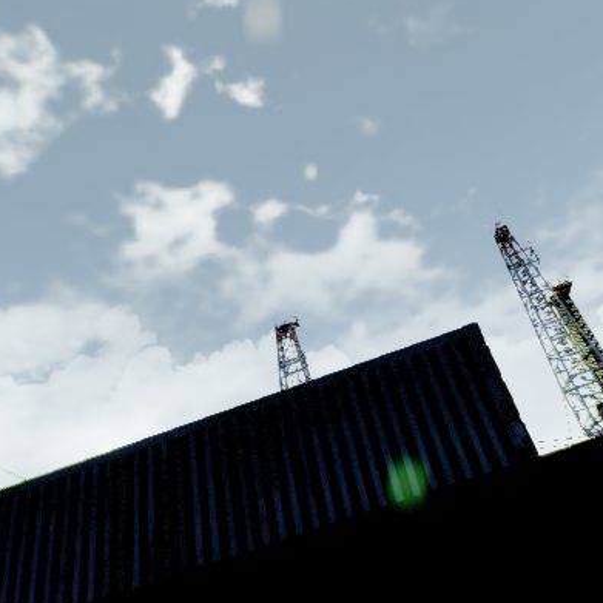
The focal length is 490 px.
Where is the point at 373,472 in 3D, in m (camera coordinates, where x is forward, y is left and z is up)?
(8.73, -1.30, -2.85)

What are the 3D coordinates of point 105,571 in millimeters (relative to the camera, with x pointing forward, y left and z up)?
(9624, 3360, -4673)

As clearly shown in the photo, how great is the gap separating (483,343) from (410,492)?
283cm

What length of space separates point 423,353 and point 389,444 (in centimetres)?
172

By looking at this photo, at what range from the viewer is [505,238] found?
59984 millimetres

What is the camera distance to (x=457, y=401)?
8719 mm

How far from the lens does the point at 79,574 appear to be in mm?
9766

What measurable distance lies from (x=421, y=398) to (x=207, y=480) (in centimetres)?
421

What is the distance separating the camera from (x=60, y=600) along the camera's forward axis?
968 cm

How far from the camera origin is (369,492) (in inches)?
340

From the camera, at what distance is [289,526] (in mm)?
8870

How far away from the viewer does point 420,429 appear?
8.75m

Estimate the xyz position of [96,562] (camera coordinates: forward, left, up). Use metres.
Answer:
(9.75, 3.57, -4.58)

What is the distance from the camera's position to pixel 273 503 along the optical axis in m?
9.10

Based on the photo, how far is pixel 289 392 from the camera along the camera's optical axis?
9850 mm
